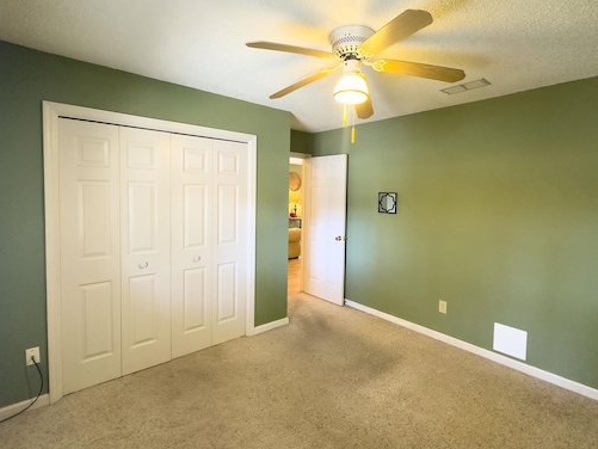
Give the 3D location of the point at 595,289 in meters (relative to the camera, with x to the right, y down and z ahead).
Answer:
(2.27, 0.49, 2.18)

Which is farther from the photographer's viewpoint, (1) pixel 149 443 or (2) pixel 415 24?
(1) pixel 149 443

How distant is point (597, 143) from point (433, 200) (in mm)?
1352

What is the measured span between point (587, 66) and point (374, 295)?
2.95m

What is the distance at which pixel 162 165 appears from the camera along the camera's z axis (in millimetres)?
2576

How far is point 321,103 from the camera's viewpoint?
292 cm

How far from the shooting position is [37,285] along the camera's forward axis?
2139mm

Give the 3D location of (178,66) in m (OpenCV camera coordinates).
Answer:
(-0.89, -1.19, 2.18)

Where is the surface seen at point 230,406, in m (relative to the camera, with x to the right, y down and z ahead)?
(-0.47, 1.27, 2.18)

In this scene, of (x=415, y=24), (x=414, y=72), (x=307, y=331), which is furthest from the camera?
(x=307, y=331)

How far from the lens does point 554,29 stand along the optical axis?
150 cm

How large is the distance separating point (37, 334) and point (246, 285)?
1607 mm

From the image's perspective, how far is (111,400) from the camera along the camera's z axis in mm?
2262

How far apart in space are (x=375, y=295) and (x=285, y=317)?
3.84ft

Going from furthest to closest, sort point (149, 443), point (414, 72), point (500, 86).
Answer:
1. point (500, 86)
2. point (149, 443)
3. point (414, 72)

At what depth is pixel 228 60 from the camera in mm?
2047

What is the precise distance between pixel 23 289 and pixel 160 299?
0.89 metres

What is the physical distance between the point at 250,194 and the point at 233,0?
1.86 metres

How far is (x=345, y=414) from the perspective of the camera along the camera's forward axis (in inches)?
81.9

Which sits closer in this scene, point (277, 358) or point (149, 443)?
point (149, 443)

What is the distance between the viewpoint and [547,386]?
2383mm

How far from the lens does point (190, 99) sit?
8.63 feet

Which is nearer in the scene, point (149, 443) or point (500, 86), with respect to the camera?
point (149, 443)
